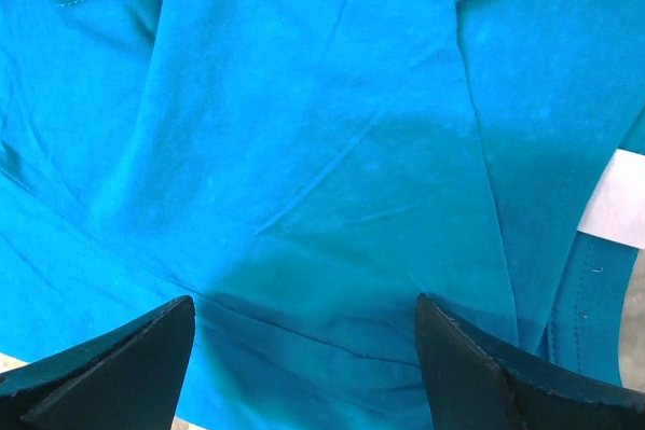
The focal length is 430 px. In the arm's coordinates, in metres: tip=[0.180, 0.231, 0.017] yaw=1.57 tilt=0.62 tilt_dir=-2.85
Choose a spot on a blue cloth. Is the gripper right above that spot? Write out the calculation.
Blue cloth: at (296, 166)
Going straight down, the gripper lands at: (305, 305)
Error right in the image ~ -0.003 m
Error up in the image ~ 0.049 m
Image right, in the arm's axes = (cos(yaw), sin(yaw)) = (cos(1.57), sin(1.57)) = (0.001, 1.000)
Image up, in the arm's axes = (-sin(yaw), cos(yaw)) = (-1.000, 0.001)
Move = error right * image right + error up * image up = -0.003 * (0.001, 1.000) + 0.049 * (-1.000, 0.001) = (-0.049, -0.003) m
Goal = tip + move = (0.180, 0.231) + (-0.049, -0.003) = (0.131, 0.228) m
Length of the move = sqrt((-0.049)**2 + (-0.003)**2) = 0.049 m
Lined up (within 0.02 m)? 0.049 >= 0.02, so no
